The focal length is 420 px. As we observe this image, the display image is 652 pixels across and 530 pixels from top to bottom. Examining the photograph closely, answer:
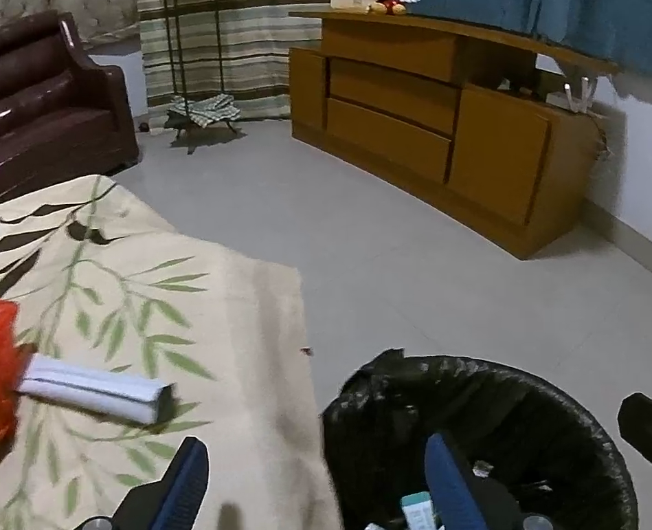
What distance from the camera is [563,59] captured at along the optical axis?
98.5 cm

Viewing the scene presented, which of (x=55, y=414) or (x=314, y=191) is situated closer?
(x=55, y=414)

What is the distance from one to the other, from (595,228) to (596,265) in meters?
0.282

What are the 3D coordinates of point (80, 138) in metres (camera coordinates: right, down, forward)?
(-1.104, -0.627, 1.643)

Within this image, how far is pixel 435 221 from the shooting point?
4.785 ft

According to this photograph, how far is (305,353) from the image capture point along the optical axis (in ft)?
0.714

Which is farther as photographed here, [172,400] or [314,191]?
[314,191]

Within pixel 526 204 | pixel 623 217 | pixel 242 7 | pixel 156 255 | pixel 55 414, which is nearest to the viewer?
pixel 55 414

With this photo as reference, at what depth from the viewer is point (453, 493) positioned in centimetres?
8.5

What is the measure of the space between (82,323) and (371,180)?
1.601m

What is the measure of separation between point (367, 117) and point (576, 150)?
2.658 feet

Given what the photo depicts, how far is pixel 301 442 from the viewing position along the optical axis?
6.57 inches

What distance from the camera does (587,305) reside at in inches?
43.93

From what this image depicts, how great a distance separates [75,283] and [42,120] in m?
2.122

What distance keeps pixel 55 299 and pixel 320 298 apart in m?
0.927

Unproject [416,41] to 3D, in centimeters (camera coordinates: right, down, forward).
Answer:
(29.4, -75.3, 124.3)

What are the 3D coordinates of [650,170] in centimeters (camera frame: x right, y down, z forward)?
(120.3, -41.6, 121.2)

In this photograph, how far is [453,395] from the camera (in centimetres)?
30.7

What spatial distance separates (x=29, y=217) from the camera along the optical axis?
0.325m

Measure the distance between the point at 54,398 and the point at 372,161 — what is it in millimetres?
1668

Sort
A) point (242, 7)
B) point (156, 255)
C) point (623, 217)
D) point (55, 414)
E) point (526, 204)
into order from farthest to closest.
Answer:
1. point (242, 7)
2. point (623, 217)
3. point (526, 204)
4. point (156, 255)
5. point (55, 414)

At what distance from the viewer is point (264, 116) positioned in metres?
2.337

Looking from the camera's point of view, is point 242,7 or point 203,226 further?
point 242,7
